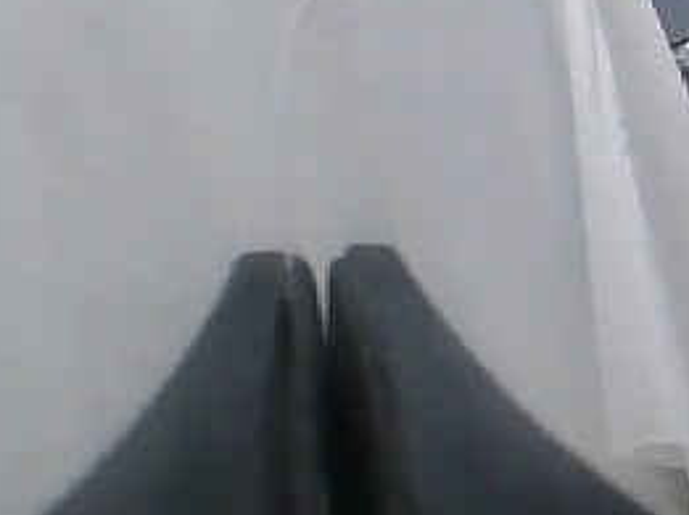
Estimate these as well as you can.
distance camera the point at (505, 439) About 8.5 cm.
Camera distance of the point at (386, 33)? About 111.6 cm.
Please identify which of the point at (3, 56) and the point at (624, 378) is nearest the camera. The point at (3, 56).
Depth of the point at (254, 439) from the viewer? About 8.4 cm.
